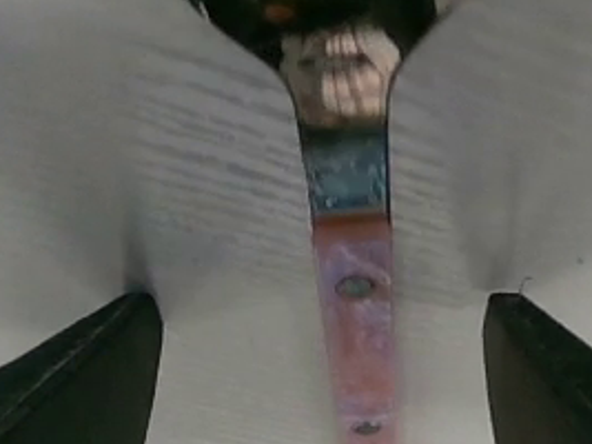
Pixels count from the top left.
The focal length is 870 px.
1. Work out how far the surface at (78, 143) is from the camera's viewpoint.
123 mm.
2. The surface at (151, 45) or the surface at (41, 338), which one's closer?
The surface at (151, 45).
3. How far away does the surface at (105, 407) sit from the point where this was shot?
117 mm.
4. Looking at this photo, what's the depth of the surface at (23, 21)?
108 mm.
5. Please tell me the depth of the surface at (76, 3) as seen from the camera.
106 mm.
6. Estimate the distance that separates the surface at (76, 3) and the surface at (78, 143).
23 mm.
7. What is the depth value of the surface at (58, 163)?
126 mm.
